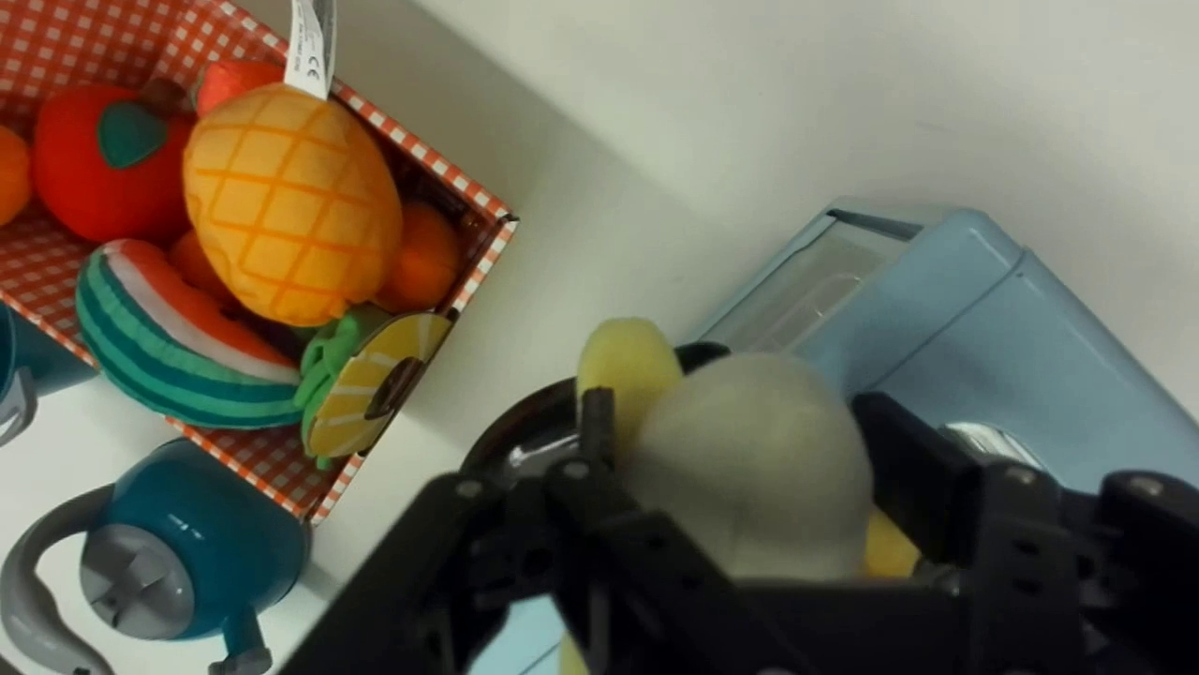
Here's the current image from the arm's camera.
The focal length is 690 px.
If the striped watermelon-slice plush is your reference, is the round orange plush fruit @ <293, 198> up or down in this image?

up

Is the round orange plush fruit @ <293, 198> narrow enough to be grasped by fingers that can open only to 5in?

yes

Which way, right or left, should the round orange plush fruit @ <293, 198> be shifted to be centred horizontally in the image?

right

